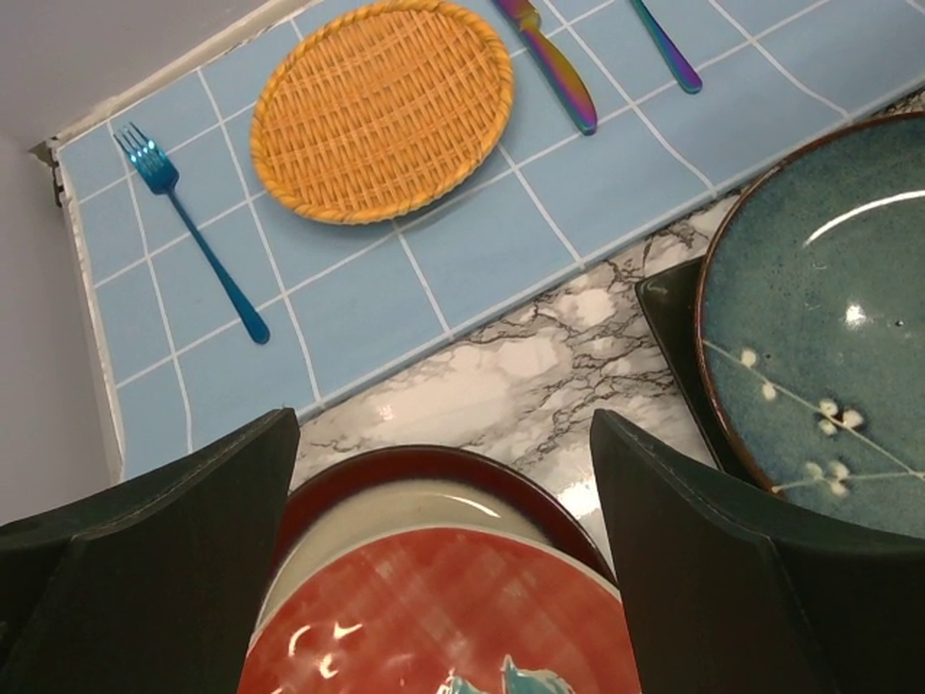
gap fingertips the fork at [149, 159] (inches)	14.7
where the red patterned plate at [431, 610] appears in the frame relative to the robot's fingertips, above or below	below
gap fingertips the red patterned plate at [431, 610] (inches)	5.4
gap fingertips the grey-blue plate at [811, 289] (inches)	8.2
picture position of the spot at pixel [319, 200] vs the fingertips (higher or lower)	higher
